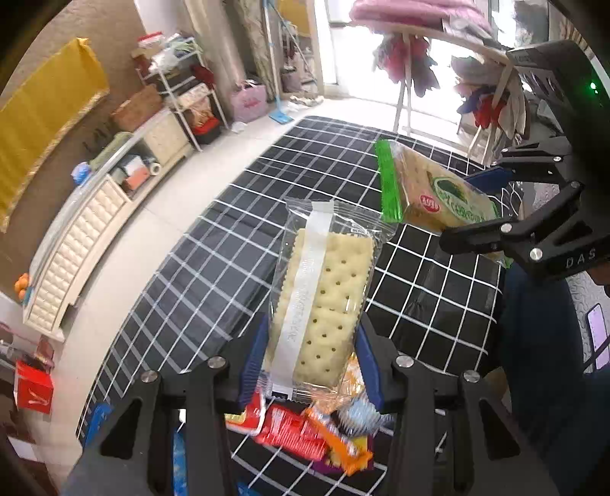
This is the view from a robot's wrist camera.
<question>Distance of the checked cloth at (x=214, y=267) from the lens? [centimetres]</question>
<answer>That's 38.8 centimetres.</answer>
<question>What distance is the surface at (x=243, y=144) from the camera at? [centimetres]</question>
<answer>Looks like 135.0 centimetres.</answer>
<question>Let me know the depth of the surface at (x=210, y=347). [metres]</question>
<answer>Its depth is about 0.317 metres.</answer>
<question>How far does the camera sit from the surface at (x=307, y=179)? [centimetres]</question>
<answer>Maybe 45.8 centimetres.</answer>
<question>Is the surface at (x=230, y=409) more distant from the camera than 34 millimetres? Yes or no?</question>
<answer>Yes</answer>
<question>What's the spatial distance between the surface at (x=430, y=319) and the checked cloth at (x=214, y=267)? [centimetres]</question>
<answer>About 35.7 centimetres, straight-line.</answer>
